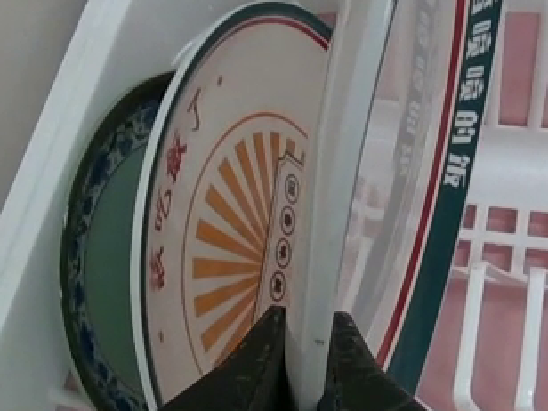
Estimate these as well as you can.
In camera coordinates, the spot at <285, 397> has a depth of 115 millimeters.
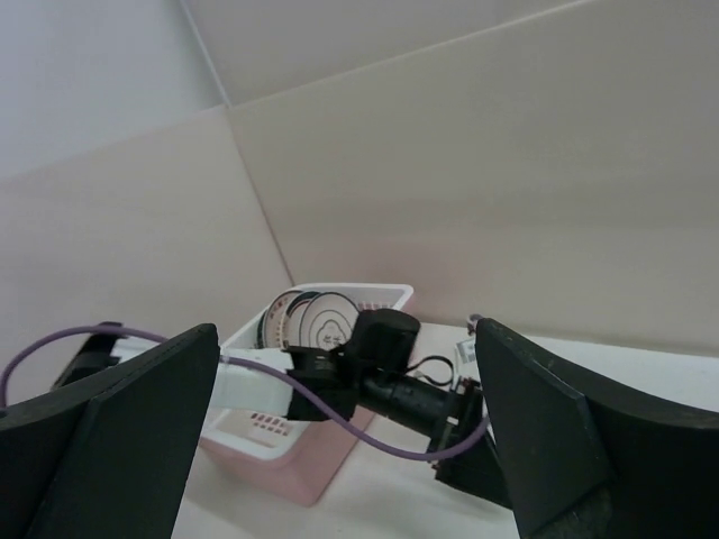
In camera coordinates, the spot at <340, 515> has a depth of 624 millimeters.
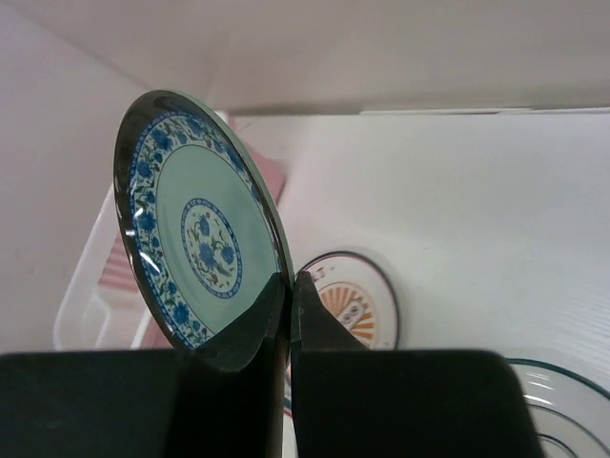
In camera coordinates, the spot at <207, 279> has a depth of 195 millimeters.
